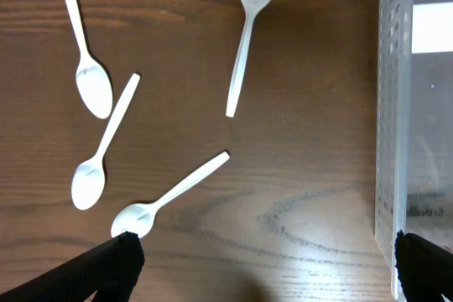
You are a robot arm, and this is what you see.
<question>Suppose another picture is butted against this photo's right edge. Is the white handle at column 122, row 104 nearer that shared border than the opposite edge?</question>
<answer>no</answer>
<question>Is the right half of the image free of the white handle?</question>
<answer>yes</answer>
